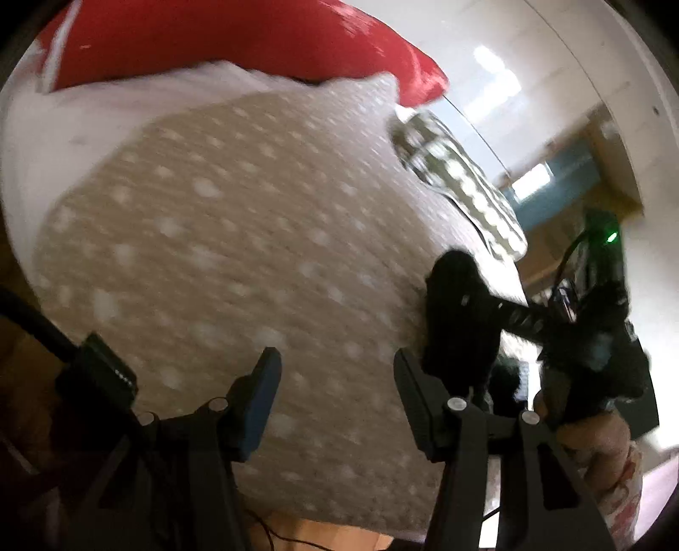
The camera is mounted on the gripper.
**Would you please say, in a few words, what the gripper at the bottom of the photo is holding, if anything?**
Nothing, its jaws are open.

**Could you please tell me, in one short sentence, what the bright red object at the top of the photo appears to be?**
It appears to be a red pillow or cushion.

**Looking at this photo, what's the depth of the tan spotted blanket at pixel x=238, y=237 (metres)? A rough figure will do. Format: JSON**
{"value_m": 0.16}

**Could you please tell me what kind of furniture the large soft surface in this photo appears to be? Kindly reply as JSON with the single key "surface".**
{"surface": "bed"}

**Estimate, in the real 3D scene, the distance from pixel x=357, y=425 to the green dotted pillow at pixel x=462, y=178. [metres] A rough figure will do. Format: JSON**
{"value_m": 0.47}

